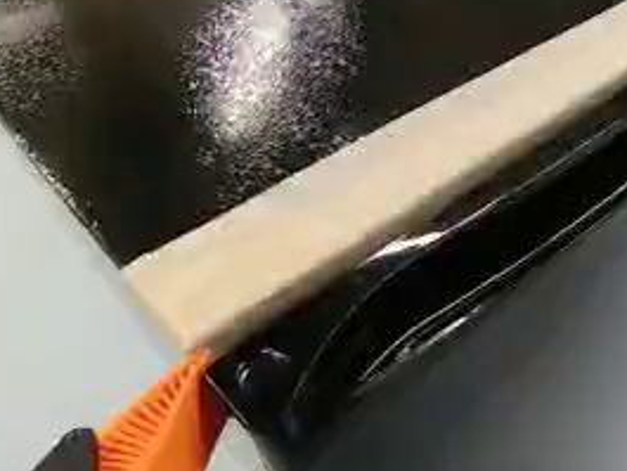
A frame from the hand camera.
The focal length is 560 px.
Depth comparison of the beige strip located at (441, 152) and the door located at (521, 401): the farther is the door.
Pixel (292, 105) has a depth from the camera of 29.1 centimetres.
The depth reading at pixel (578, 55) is 27.2 centimetres.
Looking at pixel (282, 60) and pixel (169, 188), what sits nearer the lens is pixel (169, 188).
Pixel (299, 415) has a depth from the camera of 17.7 centimetres.
